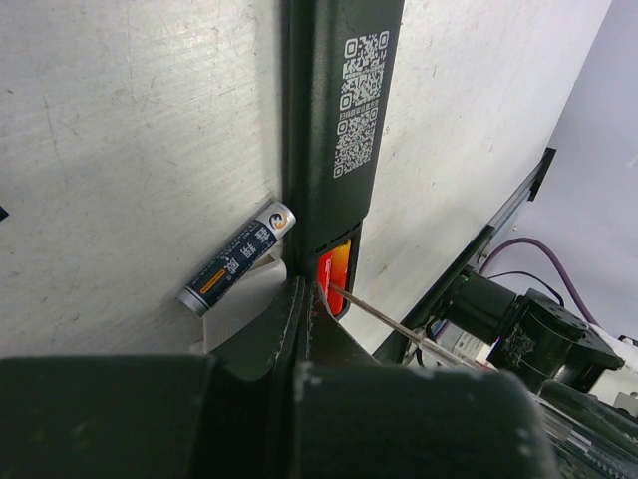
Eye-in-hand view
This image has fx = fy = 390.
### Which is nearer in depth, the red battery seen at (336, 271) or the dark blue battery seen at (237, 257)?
dark blue battery

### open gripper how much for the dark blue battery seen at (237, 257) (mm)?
10

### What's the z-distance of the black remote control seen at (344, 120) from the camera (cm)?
11.2

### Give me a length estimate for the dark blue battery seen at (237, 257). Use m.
0.043

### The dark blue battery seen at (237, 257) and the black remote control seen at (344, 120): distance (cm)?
5.0

